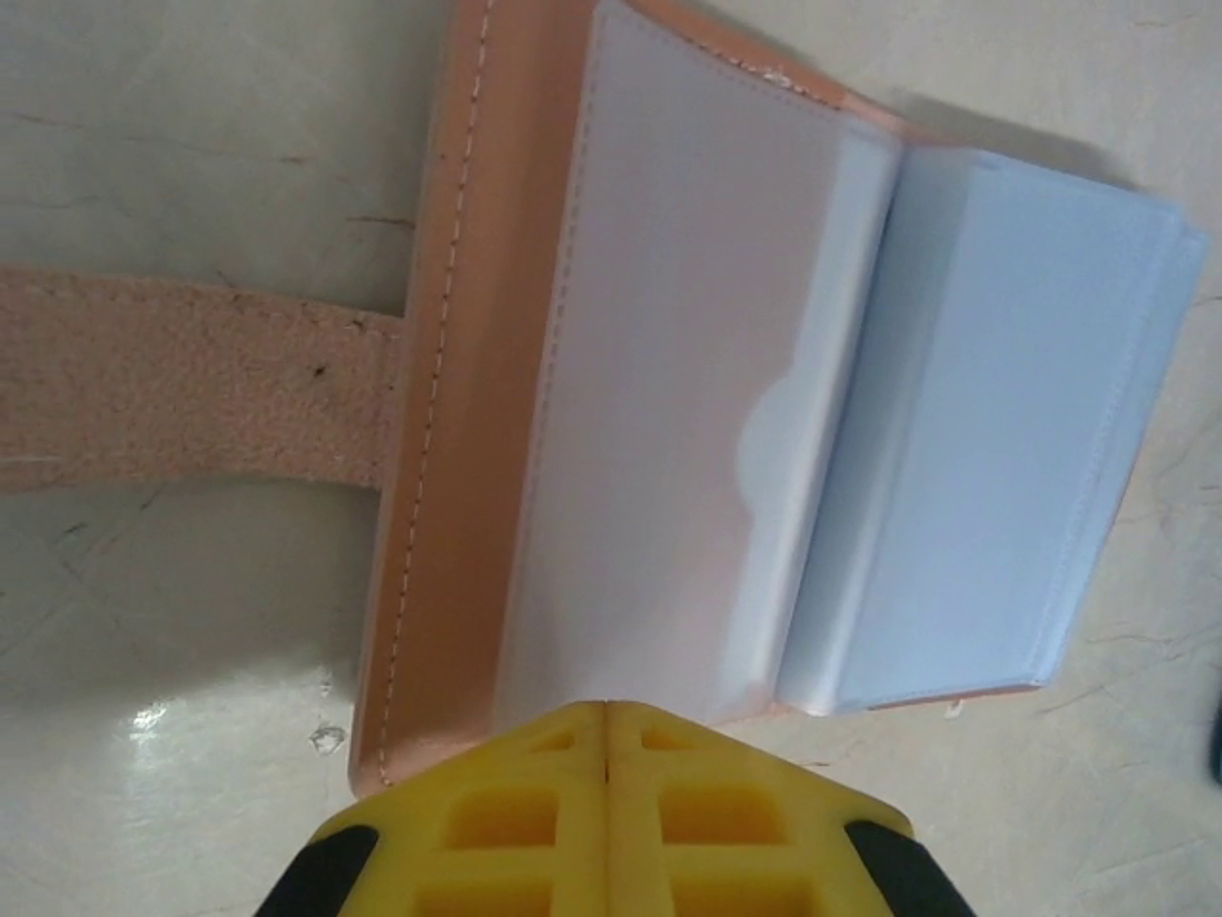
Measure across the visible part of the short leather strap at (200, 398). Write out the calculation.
Physical size: about 2.1 cm
Edges: (200, 287), (200, 472)
Apparent size = 472 - 287 = 185 px
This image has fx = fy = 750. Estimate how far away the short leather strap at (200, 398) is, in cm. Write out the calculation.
Depth = focal length * physical size / apparent size = 750 * 2.1 / 185 = 8.5 cm
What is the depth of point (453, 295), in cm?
8.5
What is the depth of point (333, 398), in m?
0.092
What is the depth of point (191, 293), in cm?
8.2
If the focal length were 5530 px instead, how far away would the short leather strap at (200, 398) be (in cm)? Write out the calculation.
Depth = focal length * physical size / apparent size = 5530 * 2.1 / 185 = 62.8 cm
